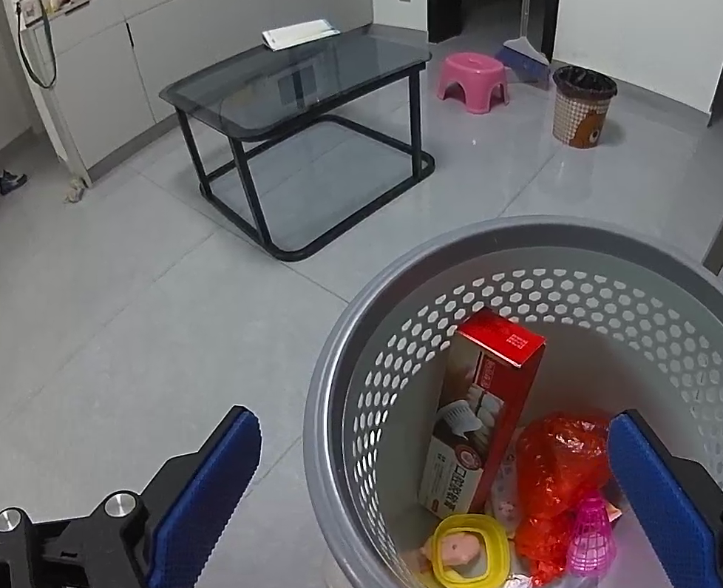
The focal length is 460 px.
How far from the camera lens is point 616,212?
1.311 meters

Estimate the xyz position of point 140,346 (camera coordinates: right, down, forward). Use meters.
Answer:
(-0.641, 0.149, 1.193)

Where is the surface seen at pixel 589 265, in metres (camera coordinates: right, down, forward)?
(0.151, -0.019, 0.274)

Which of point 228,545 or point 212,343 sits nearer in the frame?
point 228,545

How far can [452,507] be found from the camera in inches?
14.18

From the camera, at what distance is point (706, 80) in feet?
5.130

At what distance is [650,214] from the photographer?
129.0 centimetres

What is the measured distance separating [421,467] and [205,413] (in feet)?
2.630

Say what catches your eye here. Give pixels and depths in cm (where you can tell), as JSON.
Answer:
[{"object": "glass table", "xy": [294, 87]}, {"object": "red crumpled plastic bag", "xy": [557, 457], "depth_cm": 31.6}, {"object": "grey perforated basket", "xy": [553, 250], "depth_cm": 27.7}, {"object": "small brown bin", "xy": [582, 105], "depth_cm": 143.3}, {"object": "pink shuttlecock", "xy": [590, 546], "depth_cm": 30.4}, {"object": "pink stool", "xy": [472, 75], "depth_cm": 171.3}]

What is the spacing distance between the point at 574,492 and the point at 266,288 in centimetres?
107.5

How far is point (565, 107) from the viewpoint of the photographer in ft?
4.910

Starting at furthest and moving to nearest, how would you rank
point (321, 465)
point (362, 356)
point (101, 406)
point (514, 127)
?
point (514, 127) > point (101, 406) > point (362, 356) > point (321, 465)

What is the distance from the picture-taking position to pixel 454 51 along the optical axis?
2.368 m

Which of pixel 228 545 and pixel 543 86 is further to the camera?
pixel 543 86

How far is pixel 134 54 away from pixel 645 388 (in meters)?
2.216

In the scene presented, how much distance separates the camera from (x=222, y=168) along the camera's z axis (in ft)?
5.583

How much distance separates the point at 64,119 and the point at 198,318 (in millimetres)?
1251

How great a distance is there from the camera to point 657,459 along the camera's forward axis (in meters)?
0.077
